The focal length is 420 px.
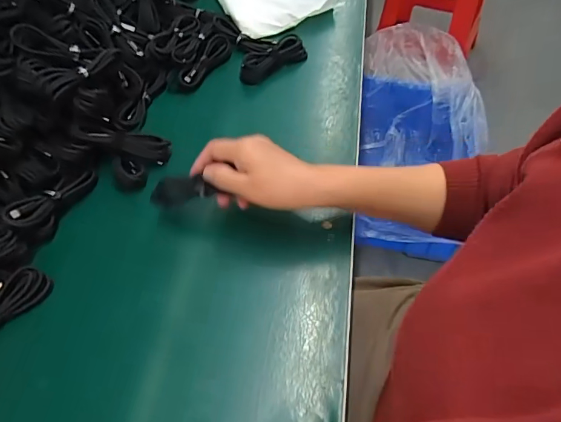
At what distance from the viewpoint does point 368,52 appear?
1.45 meters

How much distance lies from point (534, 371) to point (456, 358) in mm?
42

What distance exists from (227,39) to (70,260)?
391mm

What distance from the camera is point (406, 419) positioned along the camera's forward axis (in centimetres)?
24.6

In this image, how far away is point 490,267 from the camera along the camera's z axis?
23.4 centimetres

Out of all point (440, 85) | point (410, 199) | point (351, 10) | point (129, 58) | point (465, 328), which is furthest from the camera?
point (440, 85)

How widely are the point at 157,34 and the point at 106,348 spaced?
1.422 ft

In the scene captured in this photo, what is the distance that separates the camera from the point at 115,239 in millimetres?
488

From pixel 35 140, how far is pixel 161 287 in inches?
8.83

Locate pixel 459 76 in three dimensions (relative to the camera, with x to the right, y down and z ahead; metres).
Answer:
(0.605, -0.456, 1.408)

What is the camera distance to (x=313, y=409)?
0.36 m

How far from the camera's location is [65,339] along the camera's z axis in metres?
0.47

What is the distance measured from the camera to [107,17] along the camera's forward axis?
1.887 feet

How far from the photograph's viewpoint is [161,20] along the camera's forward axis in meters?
0.66

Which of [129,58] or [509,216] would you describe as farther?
[129,58]

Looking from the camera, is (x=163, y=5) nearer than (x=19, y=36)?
No

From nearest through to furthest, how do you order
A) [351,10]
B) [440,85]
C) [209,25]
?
[209,25] → [351,10] → [440,85]

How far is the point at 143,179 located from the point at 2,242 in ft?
0.50

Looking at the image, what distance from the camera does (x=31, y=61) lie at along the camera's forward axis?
0.50 m

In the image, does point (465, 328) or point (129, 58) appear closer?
point (465, 328)

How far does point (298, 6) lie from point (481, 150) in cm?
85.8

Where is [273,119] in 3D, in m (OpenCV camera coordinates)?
(-0.010, -0.133, 0.609)

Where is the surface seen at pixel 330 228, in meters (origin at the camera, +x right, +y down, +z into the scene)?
(0.055, 0.019, 0.464)
